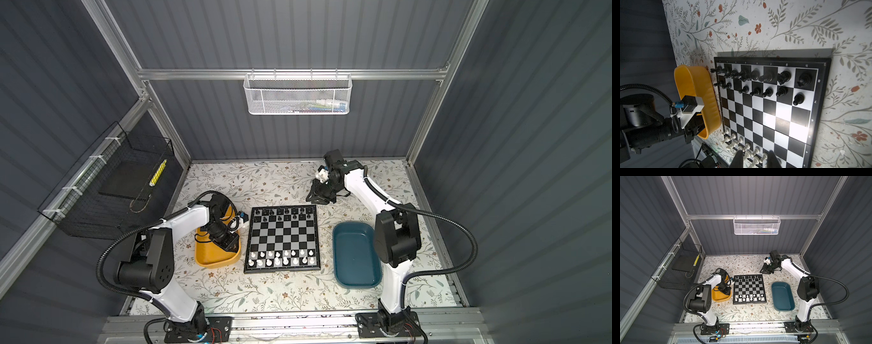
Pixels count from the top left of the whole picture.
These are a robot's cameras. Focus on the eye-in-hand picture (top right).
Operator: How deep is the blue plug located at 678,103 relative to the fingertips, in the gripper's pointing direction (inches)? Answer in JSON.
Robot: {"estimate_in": 6.6}
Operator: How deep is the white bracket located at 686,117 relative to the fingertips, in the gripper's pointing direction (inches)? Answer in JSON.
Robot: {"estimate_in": 7.0}
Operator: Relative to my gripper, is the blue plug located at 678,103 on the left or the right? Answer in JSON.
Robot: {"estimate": "left"}
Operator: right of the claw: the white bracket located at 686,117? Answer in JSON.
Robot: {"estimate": false}
